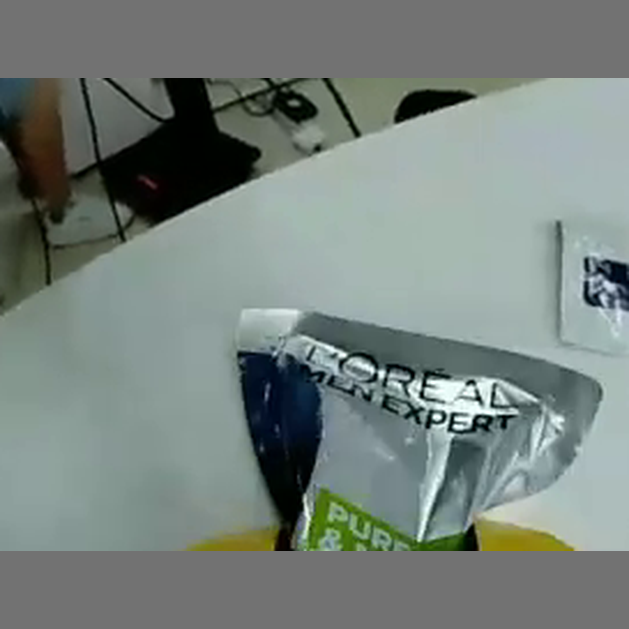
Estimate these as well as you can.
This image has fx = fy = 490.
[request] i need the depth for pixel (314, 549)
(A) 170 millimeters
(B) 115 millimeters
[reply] (B) 115 millimeters
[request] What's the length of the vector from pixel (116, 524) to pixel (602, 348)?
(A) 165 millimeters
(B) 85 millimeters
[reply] (A) 165 millimeters
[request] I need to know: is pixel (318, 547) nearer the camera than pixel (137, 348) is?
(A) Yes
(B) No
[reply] (A) Yes
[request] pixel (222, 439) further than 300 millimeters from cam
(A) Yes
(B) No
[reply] (B) No
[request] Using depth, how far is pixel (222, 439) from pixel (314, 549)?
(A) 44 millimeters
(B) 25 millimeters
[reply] (A) 44 millimeters
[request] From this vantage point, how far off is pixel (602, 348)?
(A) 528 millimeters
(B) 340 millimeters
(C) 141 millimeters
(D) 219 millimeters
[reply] (C) 141 millimeters
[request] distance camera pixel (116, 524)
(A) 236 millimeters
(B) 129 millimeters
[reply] (B) 129 millimeters
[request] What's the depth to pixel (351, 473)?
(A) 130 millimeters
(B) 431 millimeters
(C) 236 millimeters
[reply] (A) 130 millimeters
